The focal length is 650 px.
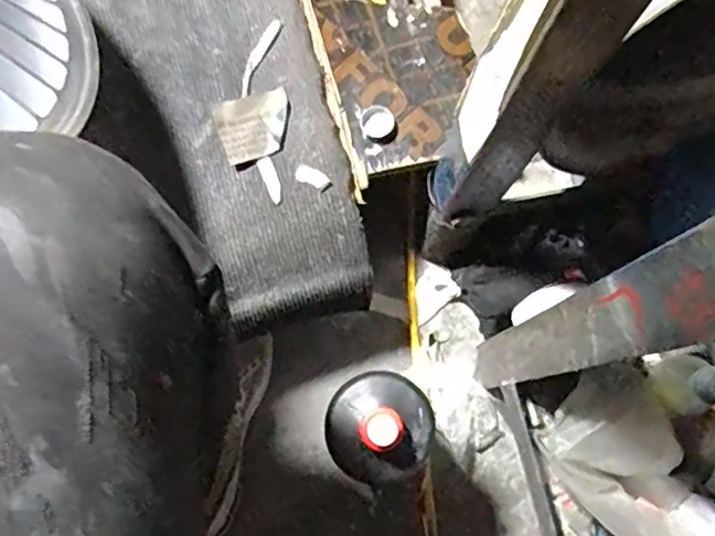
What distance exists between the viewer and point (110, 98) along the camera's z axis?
0.548 meters

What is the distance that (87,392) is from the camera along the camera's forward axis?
0.217 meters

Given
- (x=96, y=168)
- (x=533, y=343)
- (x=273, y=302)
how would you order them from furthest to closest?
(x=273, y=302)
(x=533, y=343)
(x=96, y=168)

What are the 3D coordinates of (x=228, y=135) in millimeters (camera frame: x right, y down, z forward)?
(-112, -116, 562)

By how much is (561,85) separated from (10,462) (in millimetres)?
317

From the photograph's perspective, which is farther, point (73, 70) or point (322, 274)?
point (322, 274)

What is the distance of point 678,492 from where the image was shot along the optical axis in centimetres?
57.9

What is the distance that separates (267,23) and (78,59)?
22.3cm

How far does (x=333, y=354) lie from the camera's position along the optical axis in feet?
2.376

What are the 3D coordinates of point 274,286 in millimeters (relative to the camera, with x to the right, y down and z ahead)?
(-73, 16, 570)

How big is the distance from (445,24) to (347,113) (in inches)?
5.21

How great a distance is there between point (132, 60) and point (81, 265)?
0.416 meters

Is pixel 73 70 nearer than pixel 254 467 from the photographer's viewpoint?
Yes

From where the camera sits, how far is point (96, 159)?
249 millimetres

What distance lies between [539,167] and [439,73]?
14.1cm

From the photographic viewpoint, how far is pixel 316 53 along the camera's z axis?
1.919 feet

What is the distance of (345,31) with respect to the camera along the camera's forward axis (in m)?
0.607

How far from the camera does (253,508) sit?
694 mm

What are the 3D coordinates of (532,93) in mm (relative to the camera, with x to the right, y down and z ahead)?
(99, -99, 367)

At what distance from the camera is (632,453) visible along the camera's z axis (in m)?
0.527

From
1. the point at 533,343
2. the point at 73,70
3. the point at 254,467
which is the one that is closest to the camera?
the point at 73,70

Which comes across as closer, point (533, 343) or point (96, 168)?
point (96, 168)

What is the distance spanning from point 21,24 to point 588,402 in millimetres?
511
